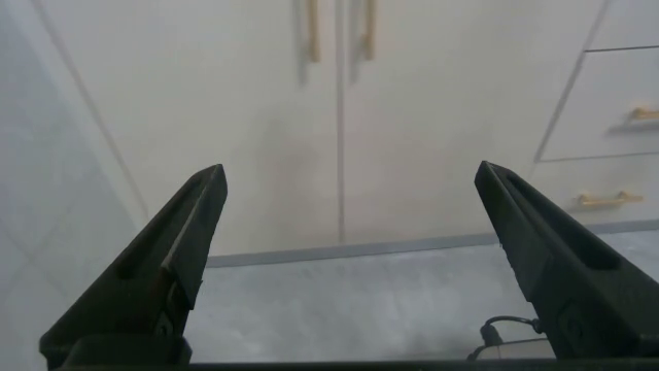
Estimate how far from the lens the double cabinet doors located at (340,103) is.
56.6 centimetres.
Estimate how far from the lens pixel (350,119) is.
58.7 centimetres.
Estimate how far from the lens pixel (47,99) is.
50.1 centimetres.
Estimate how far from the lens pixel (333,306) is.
80.8 centimetres.
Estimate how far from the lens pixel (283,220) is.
73.8 centimetres.
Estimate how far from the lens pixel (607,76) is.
57.4 centimetres.
